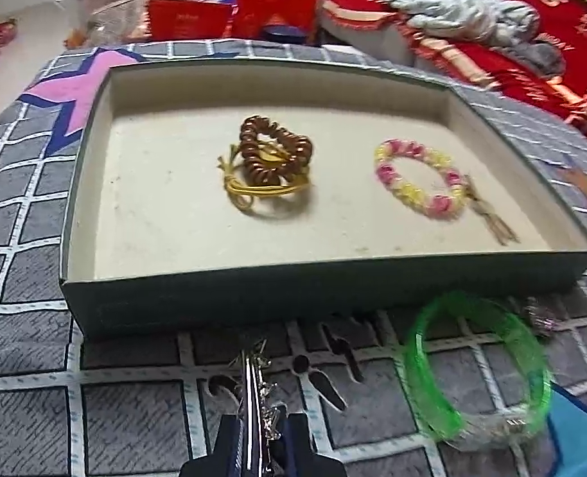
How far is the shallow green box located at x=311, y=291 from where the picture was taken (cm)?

14.5cm

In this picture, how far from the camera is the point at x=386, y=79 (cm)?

31.7cm

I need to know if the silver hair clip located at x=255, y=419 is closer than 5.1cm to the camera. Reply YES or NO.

NO

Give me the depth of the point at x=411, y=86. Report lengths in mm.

326mm

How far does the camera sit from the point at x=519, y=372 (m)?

0.160m

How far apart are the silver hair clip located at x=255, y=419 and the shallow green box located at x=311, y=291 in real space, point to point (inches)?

2.0in

